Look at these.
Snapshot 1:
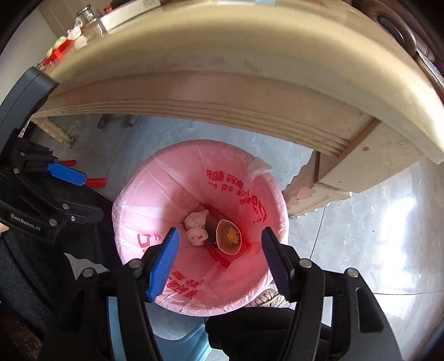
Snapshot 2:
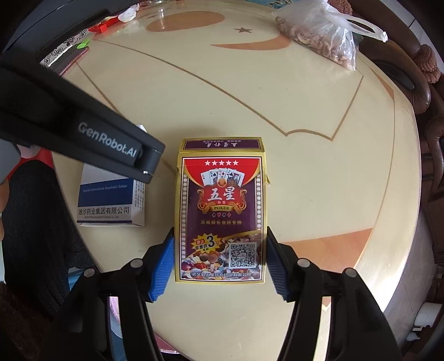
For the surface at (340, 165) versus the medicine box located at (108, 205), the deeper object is the surface at (340, 165).
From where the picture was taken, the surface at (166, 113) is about 6.4 inches away.
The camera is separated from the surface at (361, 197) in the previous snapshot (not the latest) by 17.6 inches.
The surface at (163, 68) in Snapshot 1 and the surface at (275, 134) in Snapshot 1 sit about 4.5 inches from each other.
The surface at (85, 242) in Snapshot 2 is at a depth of 4.9 inches.
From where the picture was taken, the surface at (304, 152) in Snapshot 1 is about 20.6 inches away.
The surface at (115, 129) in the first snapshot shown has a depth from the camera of 26.6 inches.
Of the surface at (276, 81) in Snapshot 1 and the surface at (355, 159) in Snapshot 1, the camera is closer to the surface at (276, 81) in Snapshot 1.
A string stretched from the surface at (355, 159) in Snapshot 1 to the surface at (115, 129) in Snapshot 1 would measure 34.4 inches.
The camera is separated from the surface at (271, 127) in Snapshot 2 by 6.2 inches.
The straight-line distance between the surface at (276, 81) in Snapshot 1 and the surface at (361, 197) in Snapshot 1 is 23.5 inches.
